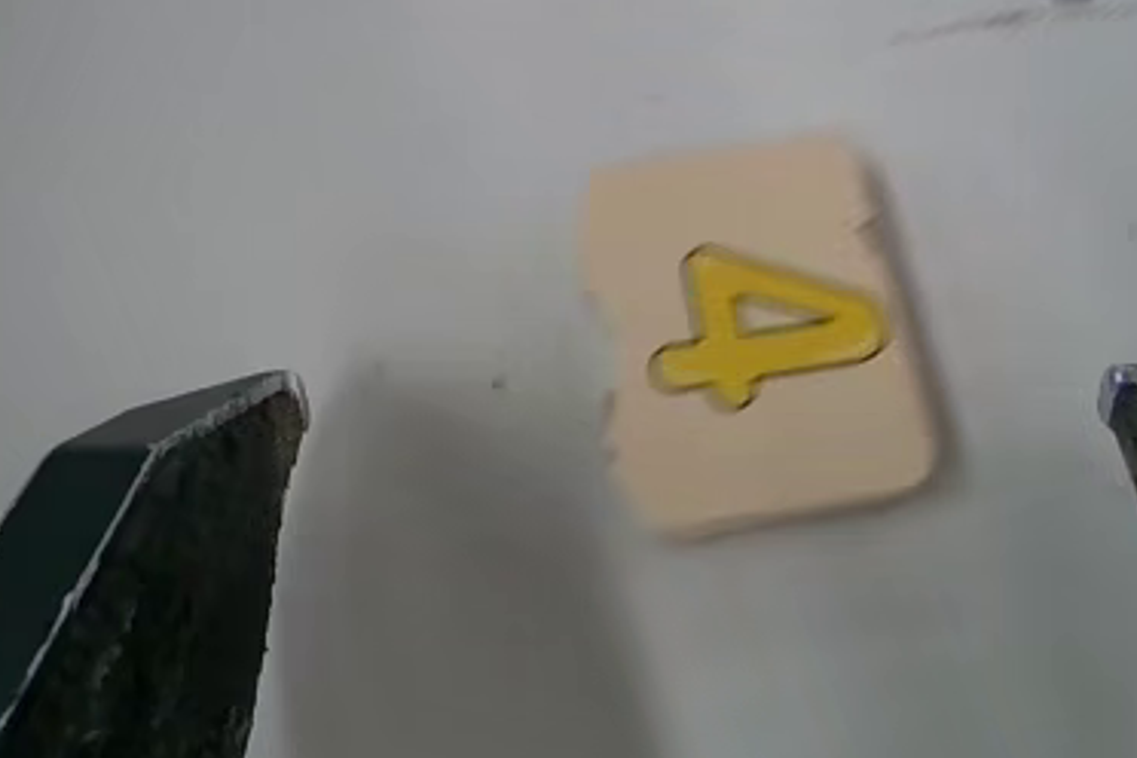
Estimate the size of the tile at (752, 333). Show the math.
Actual size ≈ 2.7 cm
Edges: (616, 359), (907, 304)
Apparent size = √((907 - 616)² + (359 - 304)²) = 296 px
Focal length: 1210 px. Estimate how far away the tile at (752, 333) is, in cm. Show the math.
Depth = focal length · actual size / apparent size = 1210 · 2.7 / 296 = 11.0 cm
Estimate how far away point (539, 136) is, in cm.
12.0
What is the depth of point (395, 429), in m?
0.11
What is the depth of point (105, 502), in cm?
6.8
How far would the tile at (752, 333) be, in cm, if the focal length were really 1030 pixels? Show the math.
Depth = focal length · actual size / apparent size = 1030 · 2.7 / 296 = 9.4 cm
